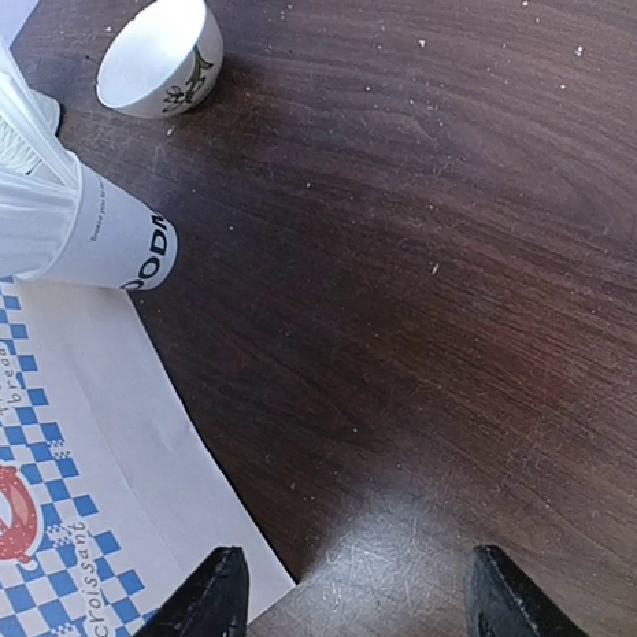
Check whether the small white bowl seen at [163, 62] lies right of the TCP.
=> No.
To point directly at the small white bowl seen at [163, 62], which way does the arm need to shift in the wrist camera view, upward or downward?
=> Up.
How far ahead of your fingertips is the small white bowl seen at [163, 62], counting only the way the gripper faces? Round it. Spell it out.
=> Thirteen inches.
